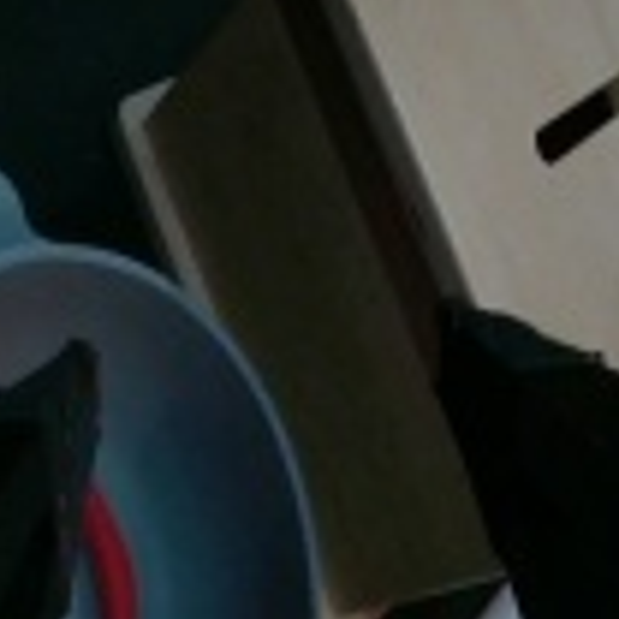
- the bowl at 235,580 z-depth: 28.0 centimetres
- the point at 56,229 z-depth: 31.3 centimetres
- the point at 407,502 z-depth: 28.4 centimetres
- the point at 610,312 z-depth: 27.0 centimetres
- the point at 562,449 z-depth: 10.8 centimetres
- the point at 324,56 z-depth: 26.0 centimetres
